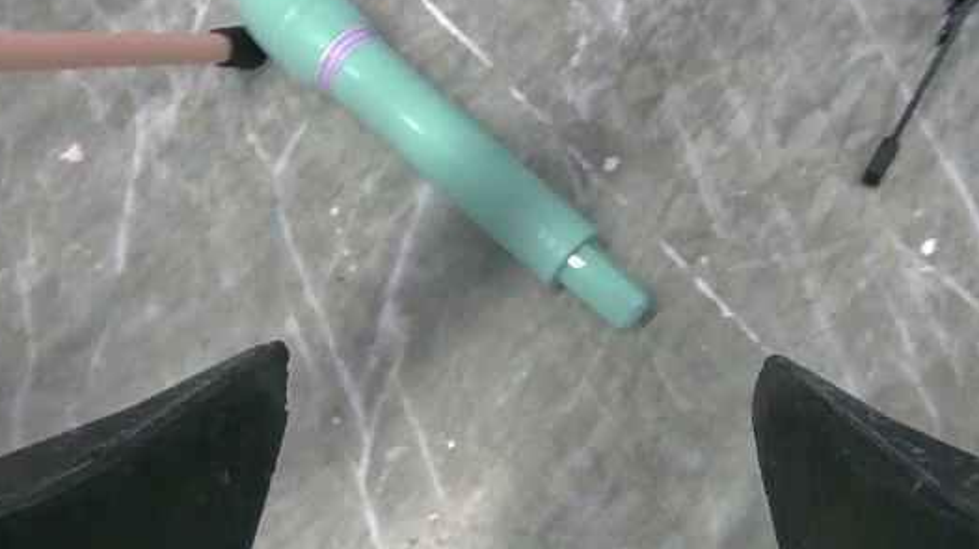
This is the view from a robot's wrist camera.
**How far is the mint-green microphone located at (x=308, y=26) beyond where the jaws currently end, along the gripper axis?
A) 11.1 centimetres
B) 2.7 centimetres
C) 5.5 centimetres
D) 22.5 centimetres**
D

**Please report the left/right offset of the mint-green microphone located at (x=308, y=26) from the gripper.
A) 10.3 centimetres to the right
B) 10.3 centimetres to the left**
B

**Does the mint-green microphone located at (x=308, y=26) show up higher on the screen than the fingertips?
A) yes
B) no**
A

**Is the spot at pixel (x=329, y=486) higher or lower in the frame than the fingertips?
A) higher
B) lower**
B

